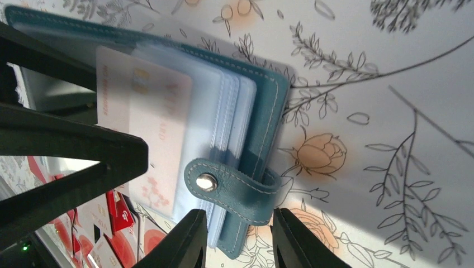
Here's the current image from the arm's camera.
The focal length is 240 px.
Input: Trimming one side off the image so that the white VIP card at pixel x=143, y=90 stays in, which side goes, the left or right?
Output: right
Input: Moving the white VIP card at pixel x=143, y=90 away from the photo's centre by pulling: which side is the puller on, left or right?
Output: left
